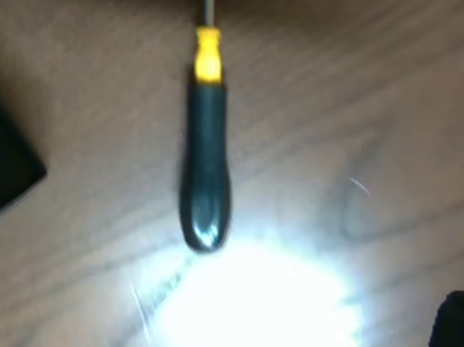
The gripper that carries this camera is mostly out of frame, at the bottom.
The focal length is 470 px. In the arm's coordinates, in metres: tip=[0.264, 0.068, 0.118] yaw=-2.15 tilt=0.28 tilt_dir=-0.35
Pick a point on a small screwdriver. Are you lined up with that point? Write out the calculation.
Small screwdriver: pixel (207, 180)
Going straight down, the gripper lands at: (190, 204)
Offset right in the image ≈ 0.007 m
Offset up in the image ≈ 0.011 m
Image right, in the arm's axes = (cos(yaw), sin(yaw)) = (cos(-2.15), sin(-2.15)) = (-0.547, -0.837)
Image up, in the arm's axes = (-sin(yaw), cos(yaw)) = (0.837, -0.547)
Move = offset right × image right + offset up × image up = 0.007 × (-0.547, -0.837) + 0.011 × (0.837, -0.547) = (0.005, -0.012) m
New position = tip + move = (0.264, 0.068) + (0.005, -0.012) = (0.269, 0.056) m
Distance to move = √(0.005² + (-0.012)²) = 0.013 m
Lined up (within 0.02 m)? 0.013 < 0.02, so yes
